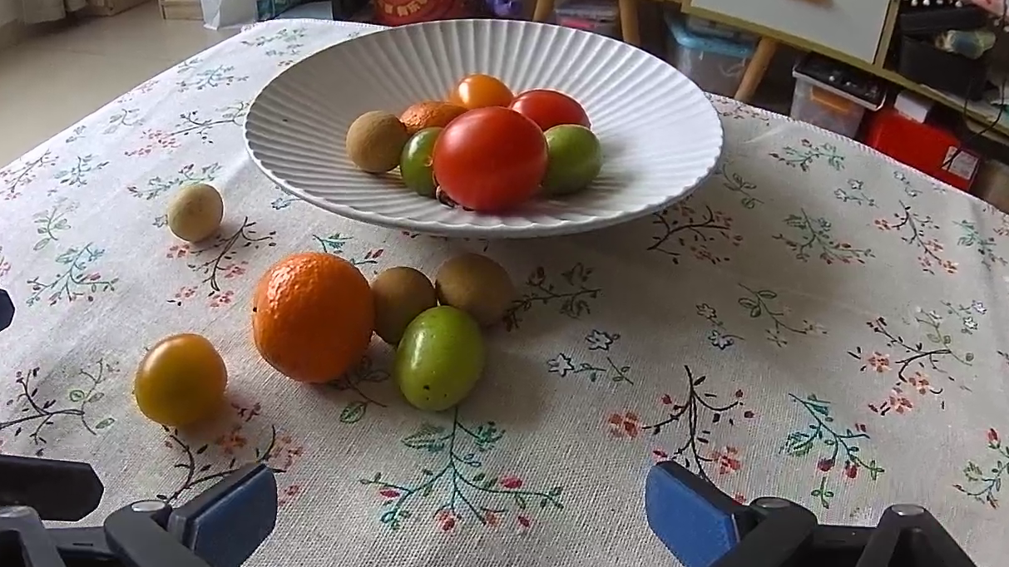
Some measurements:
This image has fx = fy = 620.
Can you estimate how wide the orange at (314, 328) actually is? Approximately 1.5 in.
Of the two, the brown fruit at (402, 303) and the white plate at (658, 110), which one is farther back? I'd go with the white plate.
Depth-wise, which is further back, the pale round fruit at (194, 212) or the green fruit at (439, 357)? That's the pale round fruit.
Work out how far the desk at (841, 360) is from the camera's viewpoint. 8.0 in.
